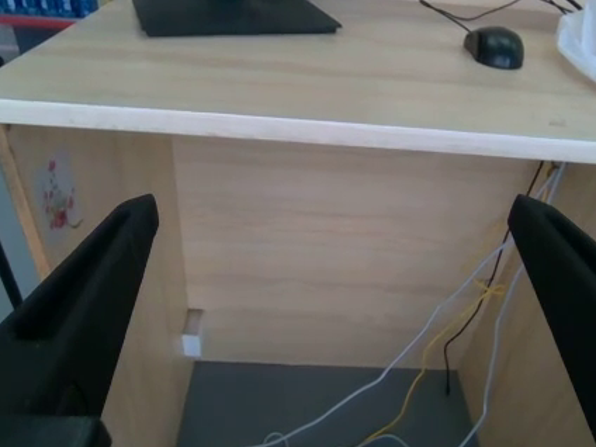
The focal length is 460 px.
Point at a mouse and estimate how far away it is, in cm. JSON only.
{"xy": [492, 42], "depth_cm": 48.4}
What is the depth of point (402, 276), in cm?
106.7
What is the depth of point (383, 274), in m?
1.064
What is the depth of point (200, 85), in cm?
39.7
